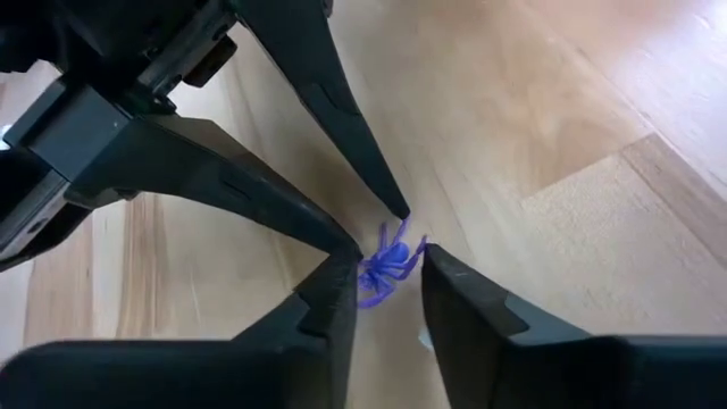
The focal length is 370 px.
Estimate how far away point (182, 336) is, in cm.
13.9
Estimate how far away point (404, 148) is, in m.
0.134
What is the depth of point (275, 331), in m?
0.059
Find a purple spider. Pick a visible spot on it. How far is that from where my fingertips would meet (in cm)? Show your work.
Where the fingertips would meet: pixel (395, 264), depth ~ 10.9 cm
Purple spider: pixel (387, 266), depth ~ 11.9 cm
Forward = object depth - fingertip depth = 11.9 - 10.9 = 1.0 cm
Right of the fingertips ~ -0.2 cm
Down from the fingertips ~ 0.2 cm
Distance = sqrt(forward**2 + right**2 + down**2) = sqrt(1.0**2 + (-0.2)**2 + 0.2**2) = 1.0 cm
